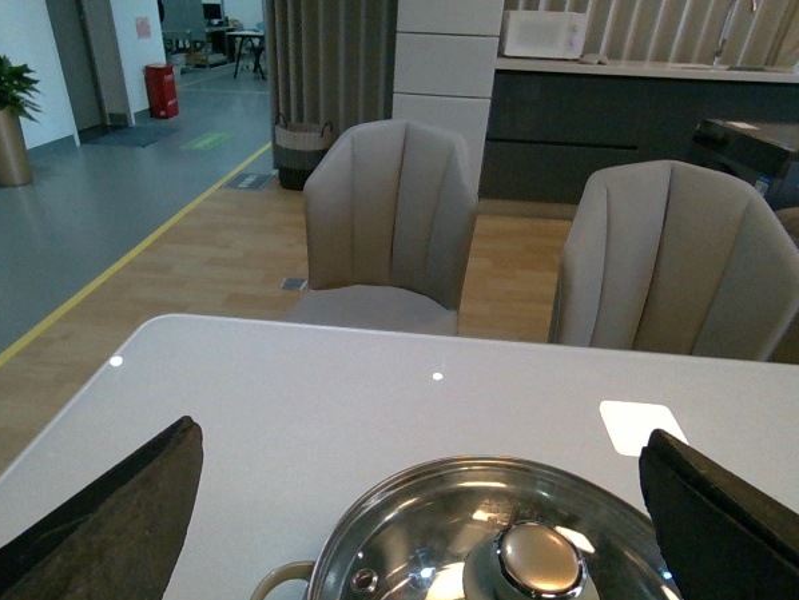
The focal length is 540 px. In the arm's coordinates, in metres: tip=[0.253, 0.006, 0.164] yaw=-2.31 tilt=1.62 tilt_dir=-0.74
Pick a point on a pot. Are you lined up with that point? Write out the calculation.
Pot: pixel (500, 548)
Where the gripper would land if it went straight down: below the image
Error right in the image ≈ 0.060 m
Error up in the image ≈ 0.105 m
Image right, in the arm's axes = (cos(yaw), sin(yaw)) = (cos(-2.31), sin(-2.31)) = (-0.674, -0.739)
Image up, in the arm's axes = (-sin(yaw), cos(yaw)) = (0.739, -0.674)
Move = error right × image right + error up × image up = 0.060 × (-0.674, -0.739) + 0.105 × (0.739, -0.674) = (0.037, -0.115) m
New position = tip + move = (0.253, 0.006) + (0.037, -0.115) = (0.290, -0.109) m
Length of the move = √(0.037² + (-0.115)²) = 0.121 m
Lined up (within 0.02 m)? 0.121 ≥ 0.02, so no
